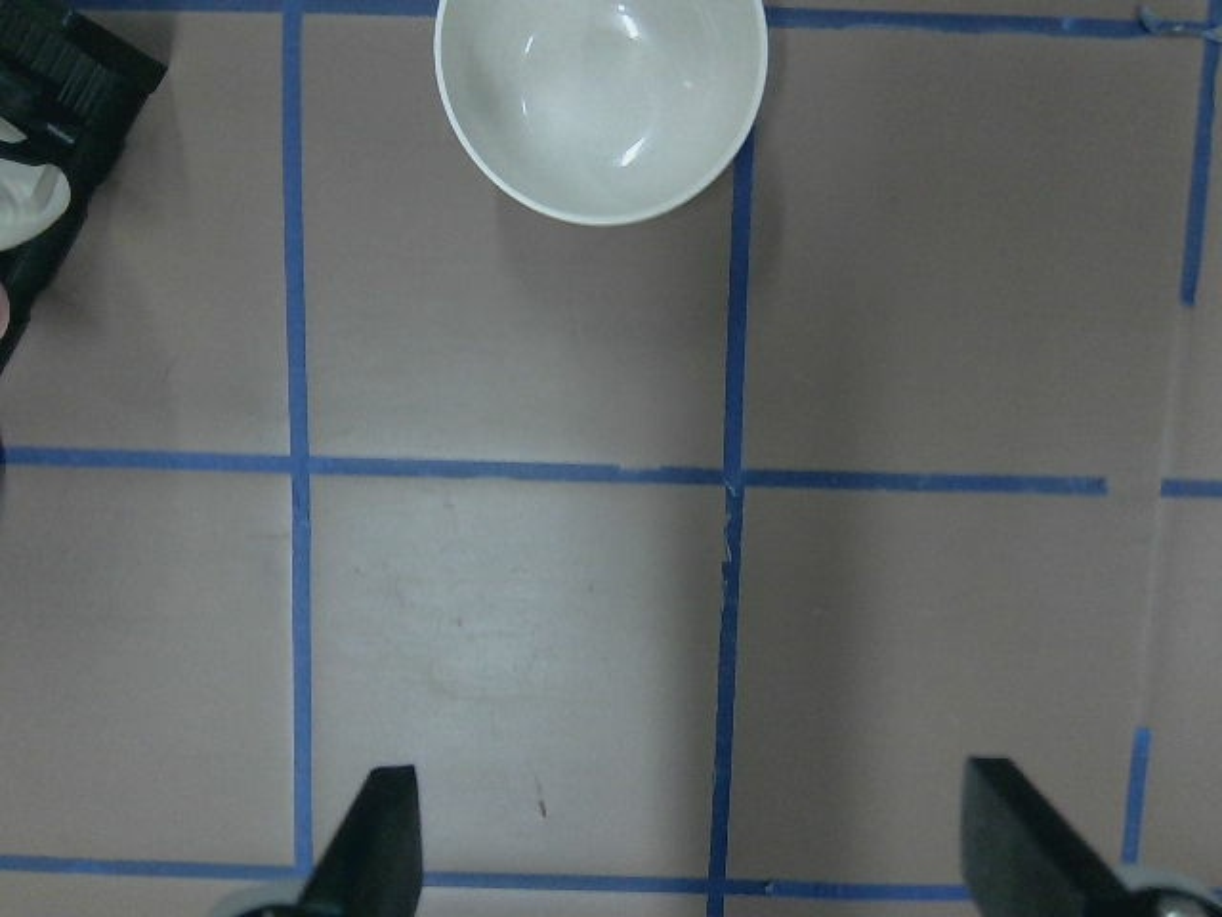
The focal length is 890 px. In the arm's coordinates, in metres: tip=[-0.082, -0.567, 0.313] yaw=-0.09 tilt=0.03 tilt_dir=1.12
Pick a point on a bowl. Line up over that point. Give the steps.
Bowl: pixel (604, 109)
Spot straight below the gripper: (637, 514)
Offset right in the image ≈ -0.014 m
Offset up in the image ≈ 0.215 m
Image right, in the arm's axes = (cos(yaw), sin(yaw)) = (cos(-0.09), sin(-0.09)) = (0.996, -0.090)
Image up, in the arm's axes = (-sin(yaw), cos(yaw)) = (0.090, 0.996)
Move = offset right · image right + offset up · image up = -0.014 · (0.996, -0.090) + 0.215 · (0.090, 0.996) = (0.005, 0.215) m
Target = tip + move = (-0.082, -0.567) + (0.005, 0.215) = (-0.077, -0.352) m
Distance to move = √(0.005² + 0.215²) = 0.215 m
Lined up before moving (within 0.02 m)? 0.215 ≥ 0.02, so no
